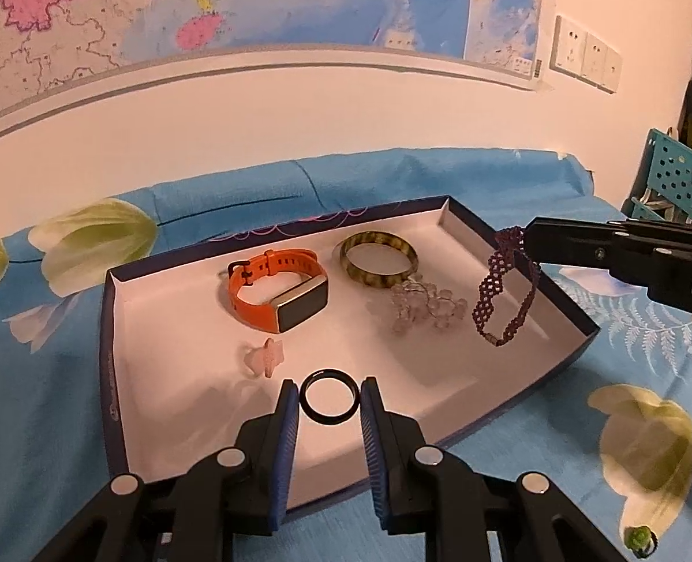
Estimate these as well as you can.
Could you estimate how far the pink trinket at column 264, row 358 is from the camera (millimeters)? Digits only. 199
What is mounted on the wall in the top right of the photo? White electrical sockets or switches
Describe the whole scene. A shallow white box with dark edges sits on a blue floral cloth, holding an orange-strapped fitness band, a patterned bangle and a few other small accessories. A black gripper reaches in from the bottom with a black ring between its jaws, while another black arm on the right holds a dark red woven band. Behind them is a pale wall with part of a map on it.
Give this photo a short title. Robot grippers sorting small accessories
